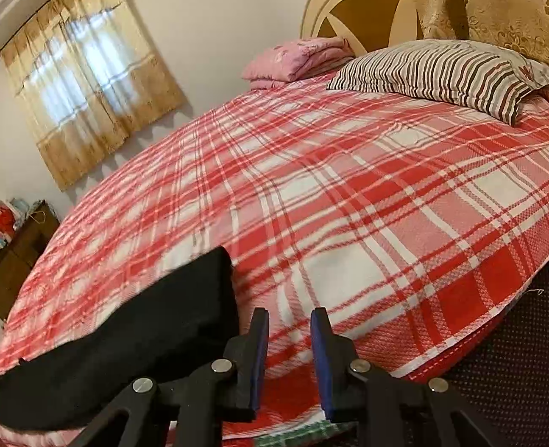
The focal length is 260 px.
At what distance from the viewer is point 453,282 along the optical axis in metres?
0.138

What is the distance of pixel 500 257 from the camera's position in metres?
0.128

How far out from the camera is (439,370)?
11.7 cm

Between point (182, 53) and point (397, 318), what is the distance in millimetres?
2354

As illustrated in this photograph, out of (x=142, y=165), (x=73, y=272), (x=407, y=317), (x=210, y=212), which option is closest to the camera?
(x=407, y=317)

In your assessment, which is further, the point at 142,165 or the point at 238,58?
the point at 238,58

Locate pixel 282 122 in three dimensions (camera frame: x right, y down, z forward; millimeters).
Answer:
(18, -237, 578)

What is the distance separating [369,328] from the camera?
0.487 feet

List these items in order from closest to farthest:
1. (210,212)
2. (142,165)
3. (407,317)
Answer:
(407,317), (210,212), (142,165)

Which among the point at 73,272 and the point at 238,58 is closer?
the point at 73,272

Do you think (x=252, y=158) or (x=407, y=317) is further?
(x=252, y=158)

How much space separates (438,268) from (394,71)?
0.495m

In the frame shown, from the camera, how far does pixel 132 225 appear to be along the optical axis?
1.567 ft

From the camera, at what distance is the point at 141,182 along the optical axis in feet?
2.354

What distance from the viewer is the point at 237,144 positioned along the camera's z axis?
574 mm

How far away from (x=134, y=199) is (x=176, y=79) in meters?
1.759

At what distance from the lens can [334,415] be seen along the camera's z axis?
0.059 m

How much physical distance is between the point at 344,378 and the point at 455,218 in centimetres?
16.0

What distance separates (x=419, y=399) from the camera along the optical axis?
0.055 metres

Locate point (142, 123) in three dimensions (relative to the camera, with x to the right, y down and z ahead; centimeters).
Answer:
(-112.7, -87.3, 191.0)

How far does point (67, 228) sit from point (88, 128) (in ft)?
4.620

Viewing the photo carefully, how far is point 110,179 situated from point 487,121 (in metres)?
1.438

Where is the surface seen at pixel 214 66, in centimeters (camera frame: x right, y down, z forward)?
(-51.4, -133.9, 188.8)
